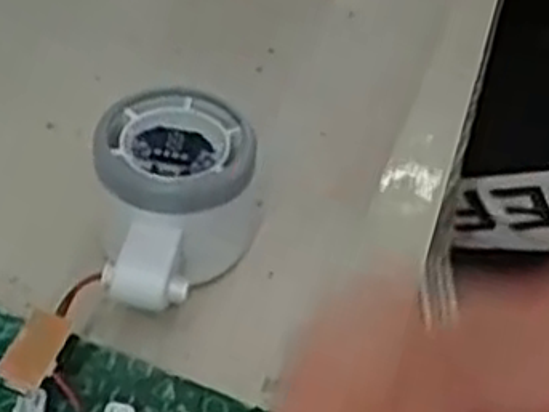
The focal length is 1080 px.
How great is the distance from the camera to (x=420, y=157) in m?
0.478

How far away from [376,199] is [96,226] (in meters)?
0.121

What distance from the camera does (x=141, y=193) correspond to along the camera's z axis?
14.63 inches

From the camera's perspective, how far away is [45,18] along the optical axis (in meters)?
0.511

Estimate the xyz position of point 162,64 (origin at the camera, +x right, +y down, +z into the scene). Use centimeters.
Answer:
(-5.2, -6.6, 50.1)

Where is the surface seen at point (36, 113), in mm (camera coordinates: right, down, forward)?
(-104, -40, 463)

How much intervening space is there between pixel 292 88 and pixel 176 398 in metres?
0.174

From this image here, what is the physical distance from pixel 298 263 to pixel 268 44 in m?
0.134

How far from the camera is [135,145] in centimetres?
38.3

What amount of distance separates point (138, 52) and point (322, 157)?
0.103 metres

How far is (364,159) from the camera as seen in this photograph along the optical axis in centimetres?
46.6

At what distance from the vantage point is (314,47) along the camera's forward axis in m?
0.513

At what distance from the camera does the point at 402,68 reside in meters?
0.513

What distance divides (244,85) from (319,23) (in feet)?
0.195

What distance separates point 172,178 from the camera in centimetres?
37.6

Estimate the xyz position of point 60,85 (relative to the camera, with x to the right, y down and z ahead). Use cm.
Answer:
(-9.7, -5.4, 48.0)

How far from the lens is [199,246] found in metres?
0.399

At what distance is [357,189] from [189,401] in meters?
0.135
